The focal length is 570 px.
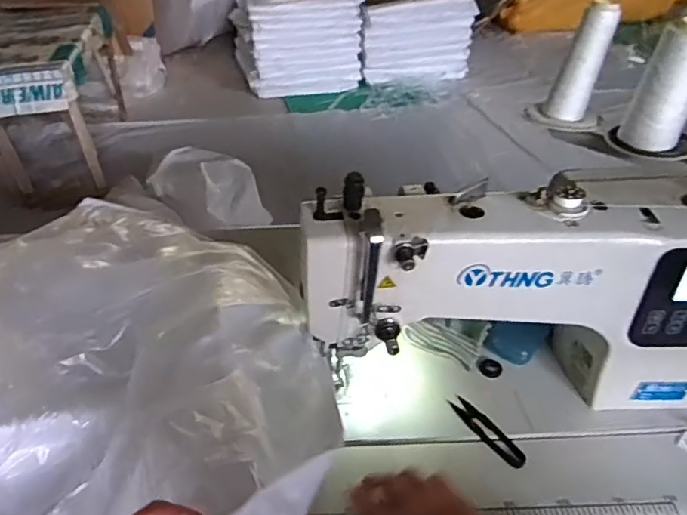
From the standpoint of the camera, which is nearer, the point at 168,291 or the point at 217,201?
the point at 168,291

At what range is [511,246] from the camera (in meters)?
0.529

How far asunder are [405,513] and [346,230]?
0.793ft

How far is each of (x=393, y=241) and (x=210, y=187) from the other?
5.339ft

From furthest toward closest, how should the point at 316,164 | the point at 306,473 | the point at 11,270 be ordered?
the point at 316,164
the point at 11,270
the point at 306,473

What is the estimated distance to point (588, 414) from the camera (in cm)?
65.9

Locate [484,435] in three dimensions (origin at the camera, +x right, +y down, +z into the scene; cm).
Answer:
(14.5, 19.0, 61.7)

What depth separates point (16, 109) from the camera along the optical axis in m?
2.001

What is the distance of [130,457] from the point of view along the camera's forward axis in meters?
0.425

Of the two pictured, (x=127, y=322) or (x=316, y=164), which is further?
(x=316, y=164)

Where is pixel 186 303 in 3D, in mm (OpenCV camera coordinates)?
(-180, 53, 631)

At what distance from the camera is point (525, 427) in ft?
2.110

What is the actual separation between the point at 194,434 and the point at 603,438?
0.445 metres

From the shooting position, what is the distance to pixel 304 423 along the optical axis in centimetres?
50.4

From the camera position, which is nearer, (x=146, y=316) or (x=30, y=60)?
(x=146, y=316)

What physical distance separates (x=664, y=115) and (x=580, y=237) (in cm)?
50.0

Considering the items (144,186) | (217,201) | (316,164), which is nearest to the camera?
(217,201)

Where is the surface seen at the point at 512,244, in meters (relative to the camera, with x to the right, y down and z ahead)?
(0.141, -0.008, 0.527)

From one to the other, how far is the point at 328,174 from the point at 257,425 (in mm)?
2397

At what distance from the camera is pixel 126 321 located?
61.5cm

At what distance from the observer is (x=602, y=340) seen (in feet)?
1.941

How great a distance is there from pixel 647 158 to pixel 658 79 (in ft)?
0.355

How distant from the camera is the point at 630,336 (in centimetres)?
58.5
